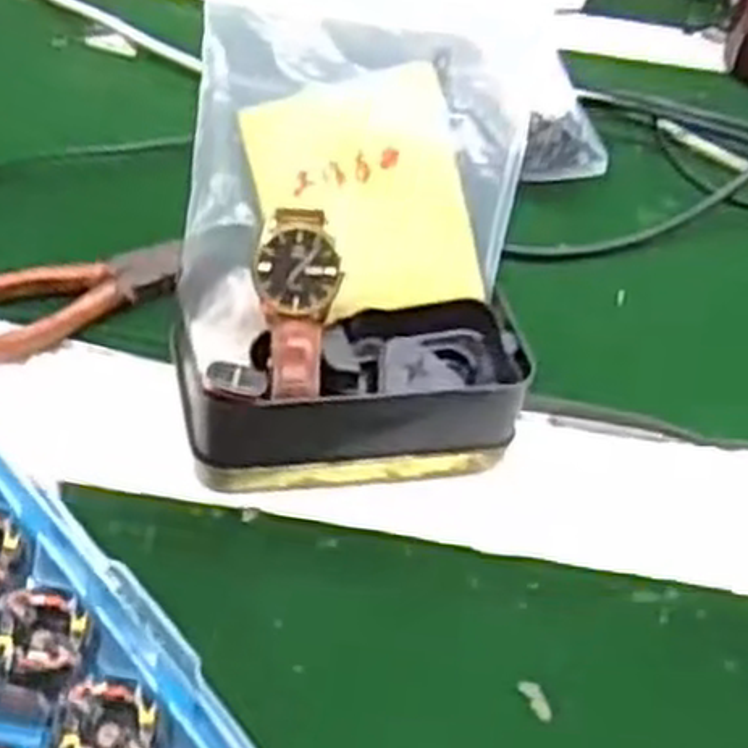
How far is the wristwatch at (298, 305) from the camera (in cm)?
49.4
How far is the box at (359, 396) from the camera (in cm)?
51.2
